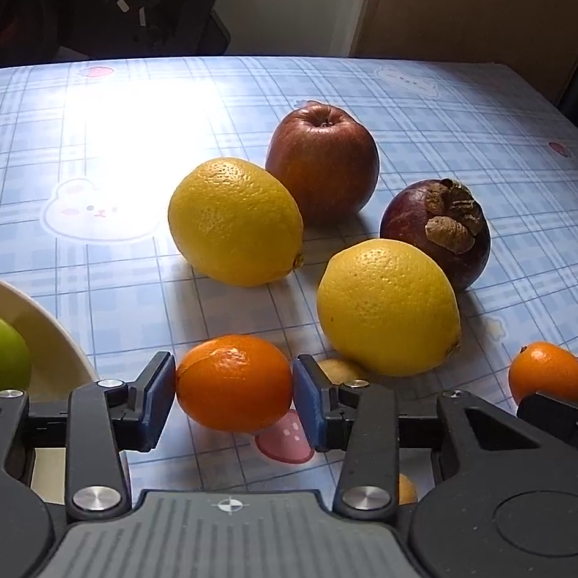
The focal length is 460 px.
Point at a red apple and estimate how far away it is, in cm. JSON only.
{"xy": [324, 162], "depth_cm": 20.4}
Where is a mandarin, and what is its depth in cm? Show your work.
Location: (234, 382)
Edges: (233, 334), (233, 433)
Size in pixels = 433 − 334 = 99 px
Actual size ≈ 3.0 cm
Distance = focal length × actual size ÷ size in pixels = 460 × 3.0 ÷ 99 = 13.9 cm
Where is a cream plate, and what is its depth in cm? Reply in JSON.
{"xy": [45, 324], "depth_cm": 15.2}
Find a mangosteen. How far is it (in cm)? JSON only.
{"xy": [437, 226], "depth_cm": 18.3}
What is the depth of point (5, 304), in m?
0.156
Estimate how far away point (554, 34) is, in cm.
41.5
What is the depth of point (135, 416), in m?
0.094
